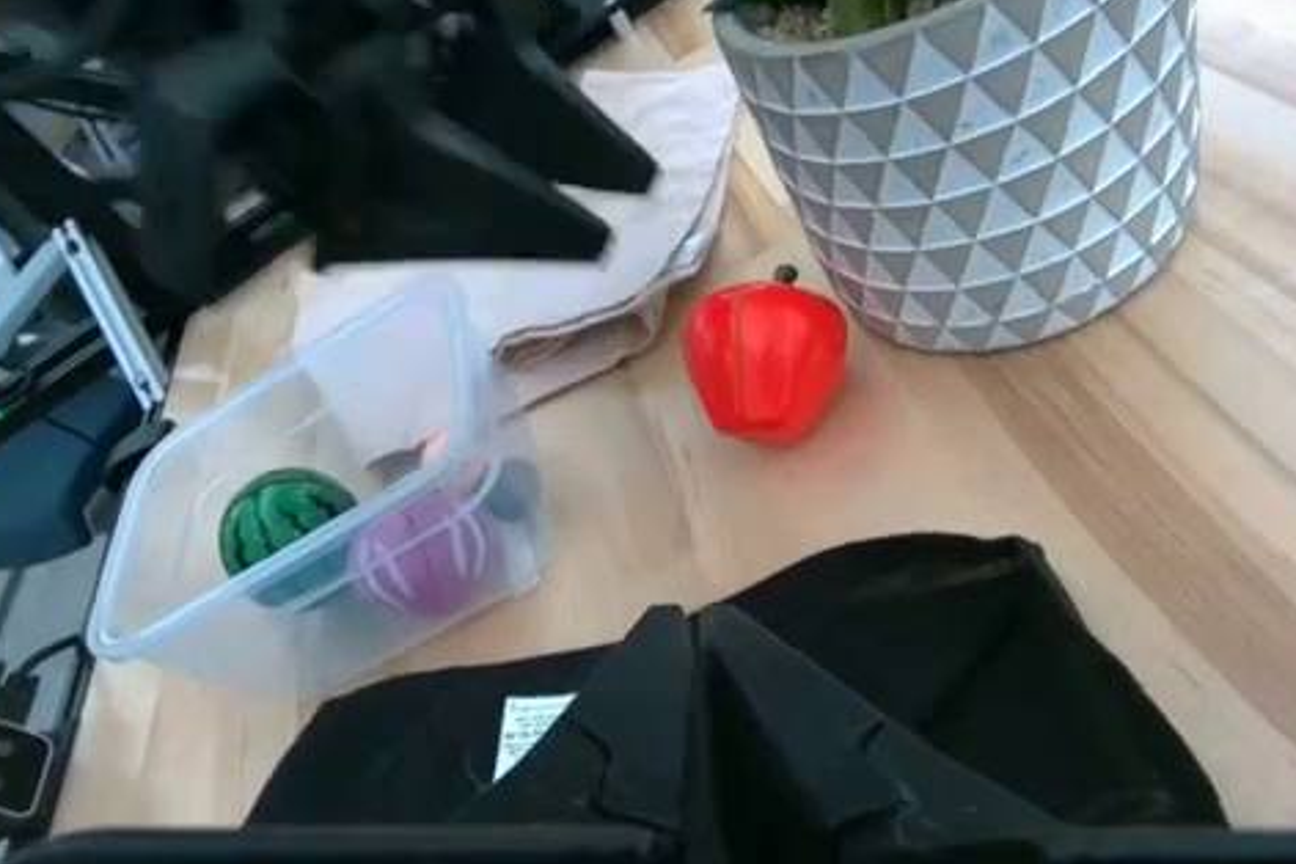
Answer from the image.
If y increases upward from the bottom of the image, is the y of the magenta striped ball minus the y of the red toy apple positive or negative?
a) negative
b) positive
a) negative

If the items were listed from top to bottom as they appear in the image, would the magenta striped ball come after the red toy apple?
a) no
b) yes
b) yes

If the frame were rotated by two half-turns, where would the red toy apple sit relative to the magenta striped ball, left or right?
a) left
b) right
b) right

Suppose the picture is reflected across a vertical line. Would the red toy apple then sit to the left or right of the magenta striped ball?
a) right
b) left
b) left

